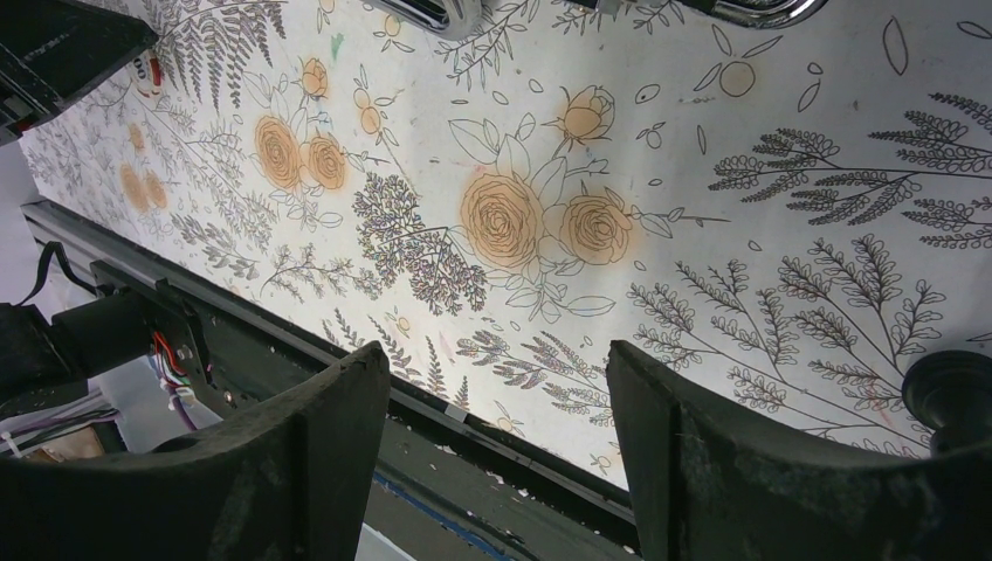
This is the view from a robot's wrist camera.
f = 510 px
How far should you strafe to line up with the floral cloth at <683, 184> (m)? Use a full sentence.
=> The left/right displacement of the floral cloth at <683, 184> relative to the tool tip is 0.058m right.
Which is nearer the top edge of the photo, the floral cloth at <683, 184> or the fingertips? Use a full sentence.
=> The floral cloth at <683, 184> is nearer the top of the photo than the fingertips.
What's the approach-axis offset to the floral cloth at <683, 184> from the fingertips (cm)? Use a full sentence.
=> Counting only the direction the gripper points, the floral cloth at <683, 184> is ahead of the jaw tips by 4.5cm.
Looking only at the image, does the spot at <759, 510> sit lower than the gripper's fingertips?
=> Yes.
